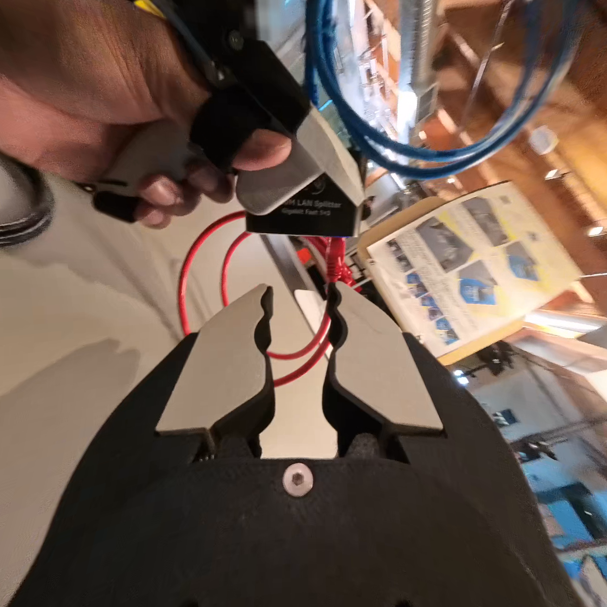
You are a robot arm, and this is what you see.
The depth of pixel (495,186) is 61.8 cm.
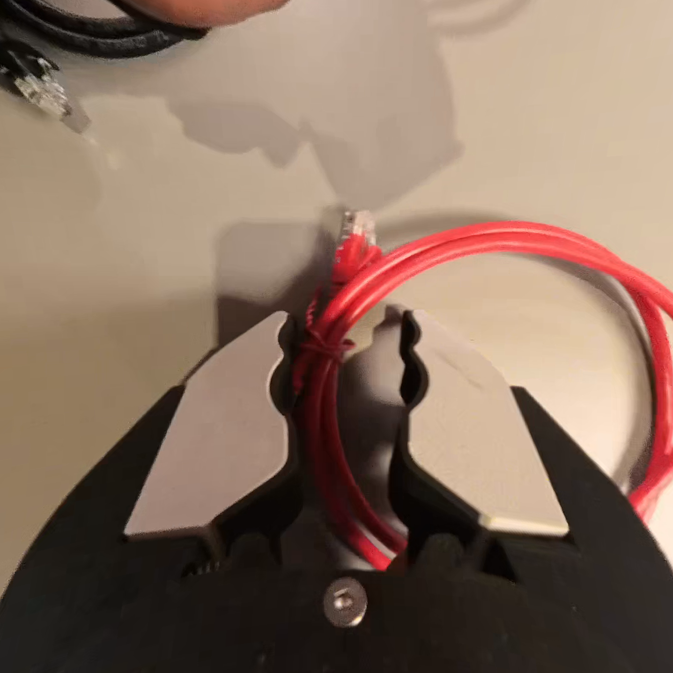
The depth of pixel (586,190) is 14.9 cm.
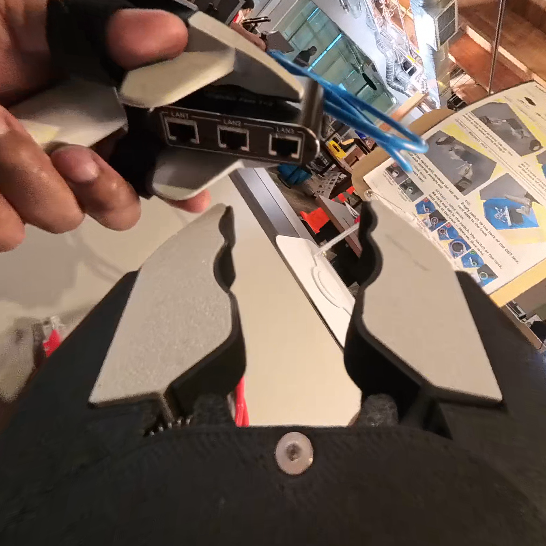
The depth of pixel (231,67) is 13.0 cm.
